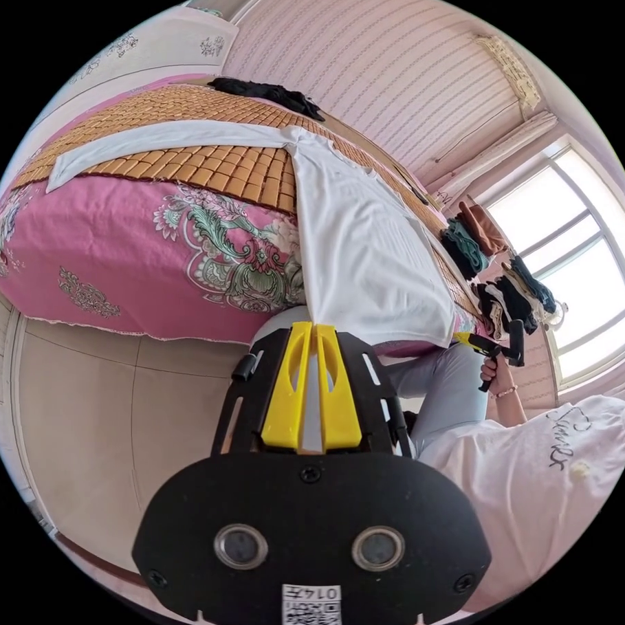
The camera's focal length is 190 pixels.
Camera-to-white shirt at (364, 239) range? Tell me briefly.
Somewhere near 31.9 centimetres.
How far from pixel (229, 303) is pixel (212, 370)? Tell me briefly.
About 44.2 centimetres.
does pixel (193, 352) sit further than 110 centimetres away from the lens
Nope.
How distant is the white shirt at (364, 239) from pixel (428, 179)? Tell me briefly.
Close to 248.2 centimetres.
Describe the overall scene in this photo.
A wide fisheye view shows a bedroom with pink striped walls, a bright window and a bed with a pink patterned cover and a brown tiled mat. A white long-sleeved garment is spread over the bed, with piles of dark and brown clothes near the window. A person in a light top and light blue trousers sits by the bed holding a yellow-and-black gripper, and another such gripper is in the foreground.
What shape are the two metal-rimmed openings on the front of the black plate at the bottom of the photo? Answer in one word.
Round
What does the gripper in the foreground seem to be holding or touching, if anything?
Its yellow jaws are at the edge of the white garment, but it isn't clear whether they are gripping it.
